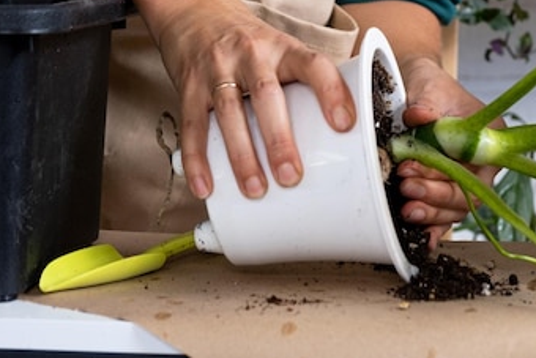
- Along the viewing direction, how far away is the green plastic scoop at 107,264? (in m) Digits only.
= 1.21
